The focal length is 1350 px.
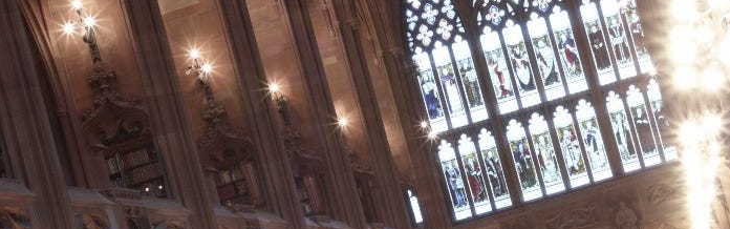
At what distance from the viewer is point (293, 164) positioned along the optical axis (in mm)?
21081

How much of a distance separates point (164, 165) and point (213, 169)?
298 centimetres

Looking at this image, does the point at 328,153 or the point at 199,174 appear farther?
the point at 328,153

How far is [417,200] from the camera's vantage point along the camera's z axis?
98.1 feet

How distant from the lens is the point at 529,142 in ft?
102

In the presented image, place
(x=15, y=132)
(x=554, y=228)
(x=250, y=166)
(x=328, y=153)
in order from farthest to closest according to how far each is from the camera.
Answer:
(x=554, y=228)
(x=328, y=153)
(x=250, y=166)
(x=15, y=132)

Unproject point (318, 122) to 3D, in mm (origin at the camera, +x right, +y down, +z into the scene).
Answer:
(-749, 130, 22198)

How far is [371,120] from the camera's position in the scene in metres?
26.5

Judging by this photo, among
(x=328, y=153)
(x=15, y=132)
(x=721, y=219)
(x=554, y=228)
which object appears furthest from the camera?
(x=554, y=228)

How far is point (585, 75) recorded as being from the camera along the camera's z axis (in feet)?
102

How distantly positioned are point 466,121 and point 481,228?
2739 millimetres

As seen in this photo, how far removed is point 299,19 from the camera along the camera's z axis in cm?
2335

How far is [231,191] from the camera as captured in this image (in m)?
18.9

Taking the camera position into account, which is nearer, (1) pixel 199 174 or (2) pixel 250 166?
(1) pixel 199 174

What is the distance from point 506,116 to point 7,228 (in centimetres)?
2123

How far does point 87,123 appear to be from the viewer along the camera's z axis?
15.6m

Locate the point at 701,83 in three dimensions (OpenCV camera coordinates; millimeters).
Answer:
(2237, -210, 8862)

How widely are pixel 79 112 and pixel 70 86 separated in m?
0.32

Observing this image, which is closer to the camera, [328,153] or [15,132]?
[15,132]

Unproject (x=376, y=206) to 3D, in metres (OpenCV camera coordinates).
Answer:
(0.21, 1.73, 25.49)

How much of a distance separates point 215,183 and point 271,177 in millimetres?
1189

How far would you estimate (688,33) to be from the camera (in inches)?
325

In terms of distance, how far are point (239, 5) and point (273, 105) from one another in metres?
1.56
